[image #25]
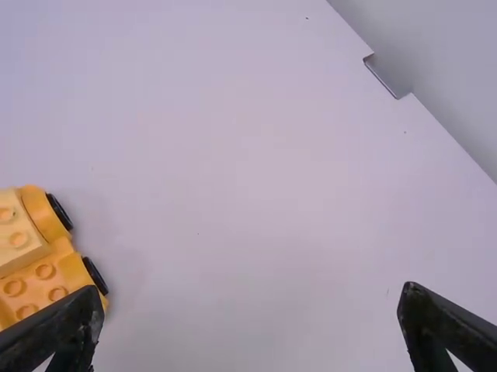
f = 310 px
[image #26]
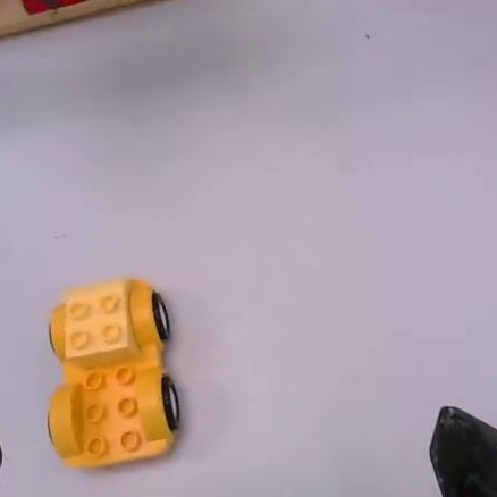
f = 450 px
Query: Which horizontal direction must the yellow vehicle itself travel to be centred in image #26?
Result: right
